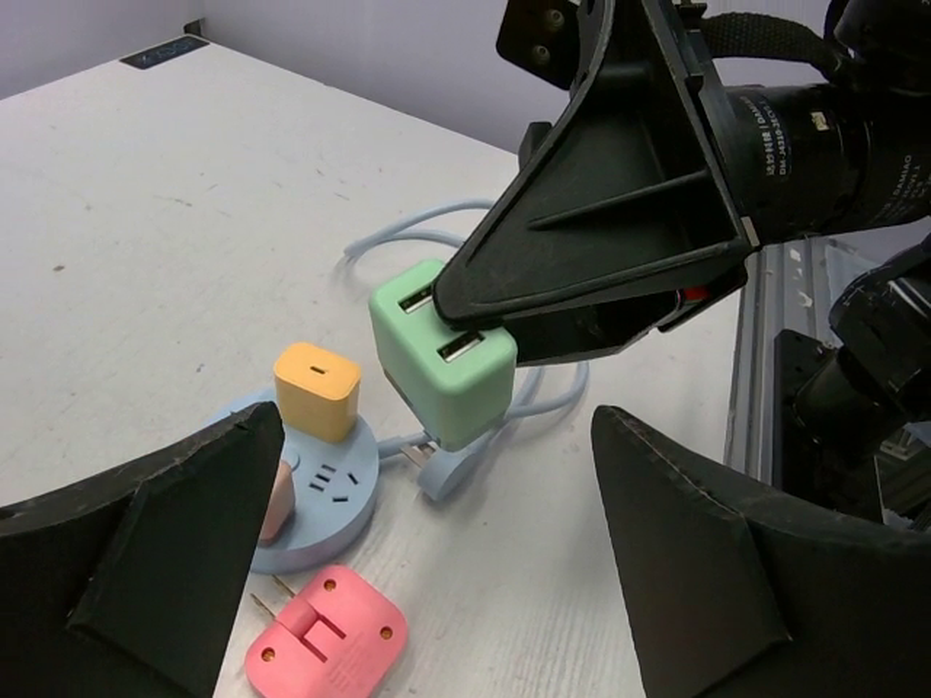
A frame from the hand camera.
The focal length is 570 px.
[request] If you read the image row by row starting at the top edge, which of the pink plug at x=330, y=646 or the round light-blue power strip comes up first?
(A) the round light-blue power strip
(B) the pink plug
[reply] (A) the round light-blue power strip
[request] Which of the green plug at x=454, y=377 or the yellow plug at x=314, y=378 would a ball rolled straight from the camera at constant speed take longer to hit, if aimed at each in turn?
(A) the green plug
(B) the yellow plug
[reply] (B) the yellow plug
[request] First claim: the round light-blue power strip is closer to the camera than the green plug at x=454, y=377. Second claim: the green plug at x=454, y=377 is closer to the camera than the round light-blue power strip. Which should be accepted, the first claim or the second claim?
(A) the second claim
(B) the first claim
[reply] (A) the second claim
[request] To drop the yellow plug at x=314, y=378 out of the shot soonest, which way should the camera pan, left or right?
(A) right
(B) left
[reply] (A) right
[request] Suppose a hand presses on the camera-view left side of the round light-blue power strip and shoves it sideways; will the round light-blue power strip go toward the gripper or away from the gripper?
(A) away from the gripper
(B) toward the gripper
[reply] (B) toward the gripper
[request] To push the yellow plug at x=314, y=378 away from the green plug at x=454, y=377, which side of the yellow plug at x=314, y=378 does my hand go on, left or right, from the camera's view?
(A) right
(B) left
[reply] (A) right
